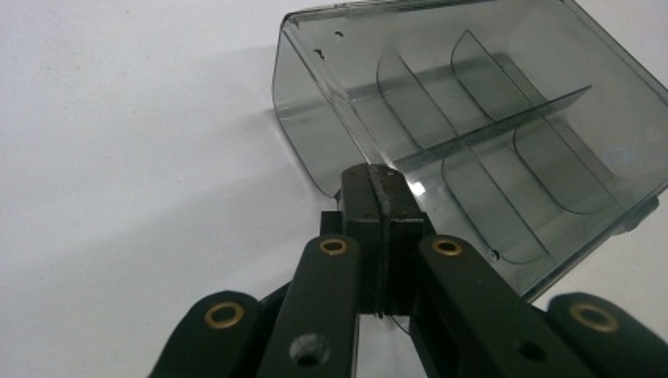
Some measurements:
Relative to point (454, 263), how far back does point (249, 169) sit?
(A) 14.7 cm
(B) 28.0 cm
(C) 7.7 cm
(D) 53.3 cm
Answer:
C
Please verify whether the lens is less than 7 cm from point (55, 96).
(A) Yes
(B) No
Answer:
B
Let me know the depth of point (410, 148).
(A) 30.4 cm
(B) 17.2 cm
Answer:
B
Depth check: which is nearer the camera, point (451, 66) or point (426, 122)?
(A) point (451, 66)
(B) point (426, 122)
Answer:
B
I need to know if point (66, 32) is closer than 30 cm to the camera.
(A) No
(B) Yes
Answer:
B
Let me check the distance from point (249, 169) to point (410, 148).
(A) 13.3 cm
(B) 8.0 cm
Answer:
B
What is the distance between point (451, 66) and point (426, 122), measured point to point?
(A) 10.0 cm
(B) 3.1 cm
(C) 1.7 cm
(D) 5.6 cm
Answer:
D
